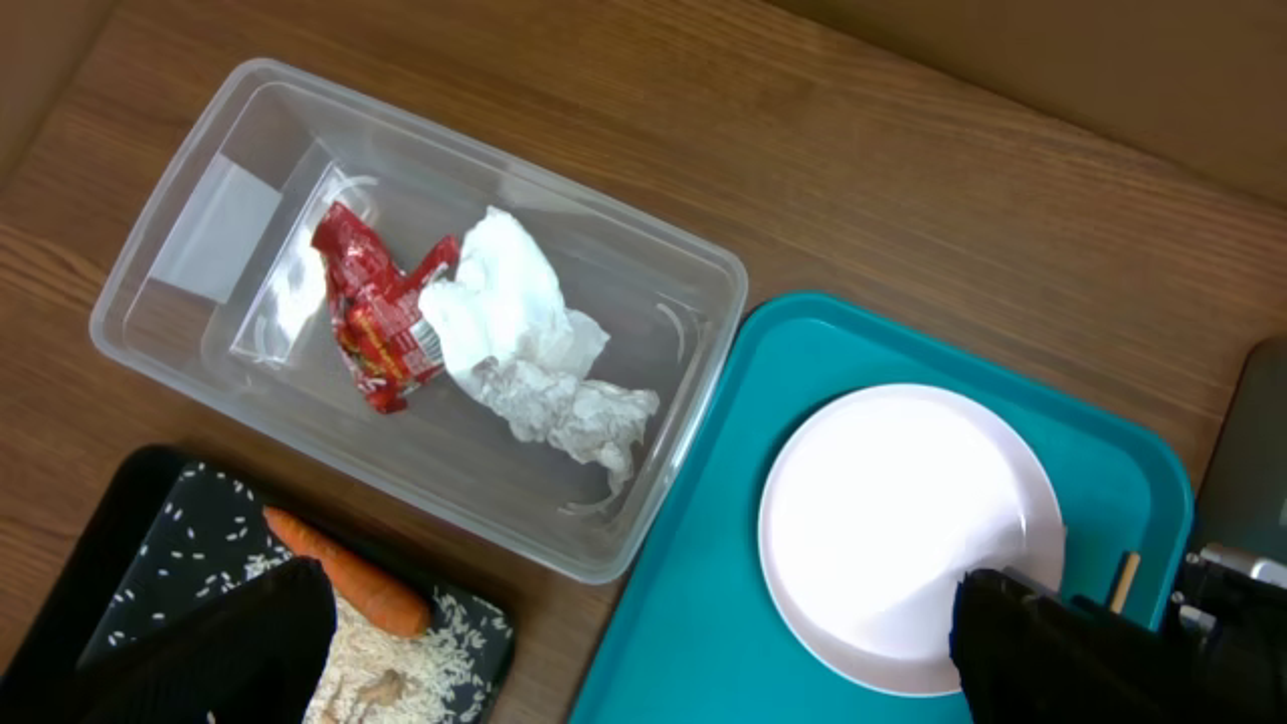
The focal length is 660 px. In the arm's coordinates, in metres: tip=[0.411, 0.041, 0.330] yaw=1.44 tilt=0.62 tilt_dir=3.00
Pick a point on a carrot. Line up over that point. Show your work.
Carrot: pixel (387, 602)
Going straight down, the gripper lands at: (639, 503)
Offset right in the picture ≈ -0.154 m
Offset up in the picture ≈ -0.065 m
Picture right, in the arm's axes = (cos(yaw), sin(yaw)) = (cos(1.44), sin(1.44)) = (0.130, 0.991)
Picture up, in the arm's axes = (-sin(yaw), cos(yaw)) = (-0.991, 0.130)
Move = offset right · picture right + offset up · picture up = -0.154 · (0.130, 0.991) + (-0.065) · (-0.991, 0.130) = (0.044, -0.161) m
New position = tip + move = (0.411, 0.041) + (0.044, -0.161) = (0.455, -0.120) m
Distance to move = √(0.044² + (-0.161)²) = 0.167 m
Lined up already (within 0.02 m)? 0.167 ≥ 0.02, so no
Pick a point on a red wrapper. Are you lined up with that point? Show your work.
Red wrapper: pixel (387, 338)
Going straight down, the gripper lands at: (639, 503)
Offset right in the picture ≈ -0.160 m
Offset up in the picture ≈ 0.097 m
Picture right, in the arm's axes = (cos(yaw), sin(yaw)) = (cos(1.44), sin(1.44)) = (0.130, 0.991)
Picture up, in the arm's axes = (-sin(yaw), cos(yaw)) = (-0.991, 0.130)
Move = offset right · picture right + offset up · picture up = -0.160 · (0.130, 0.991) + 0.097 · (-0.991, 0.130) = (-0.117, -0.146) m
New position = tip + move = (0.411, 0.041) + (-0.117, -0.146) = (0.294, -0.105) m
Distance to move = √((-0.117)² + (-0.146)²) = 0.187 m
Lined up (within 0.02 m)? 0.187 ≥ 0.02, so no
